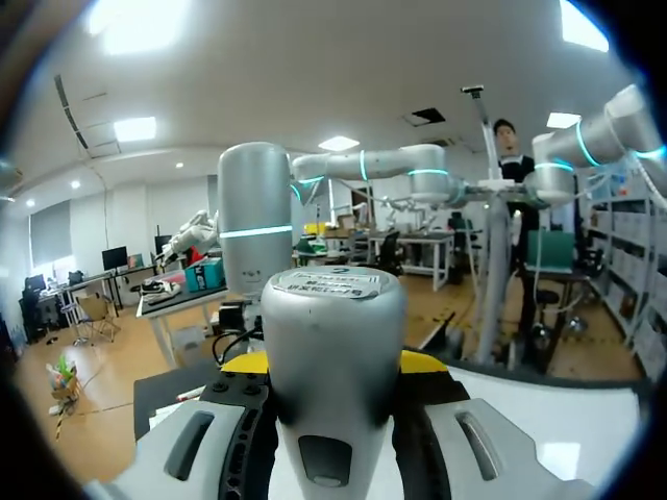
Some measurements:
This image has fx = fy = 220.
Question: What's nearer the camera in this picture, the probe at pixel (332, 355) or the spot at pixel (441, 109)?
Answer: the probe at pixel (332, 355)

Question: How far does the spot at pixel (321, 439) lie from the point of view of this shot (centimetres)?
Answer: around 6.3 cm

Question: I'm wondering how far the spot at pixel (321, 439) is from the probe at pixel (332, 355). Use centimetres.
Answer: around 4.2 cm

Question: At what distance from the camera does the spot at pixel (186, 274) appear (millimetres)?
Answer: around 1166 mm

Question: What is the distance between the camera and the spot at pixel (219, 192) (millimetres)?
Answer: around 248 mm

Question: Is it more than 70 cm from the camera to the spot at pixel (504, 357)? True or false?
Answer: true

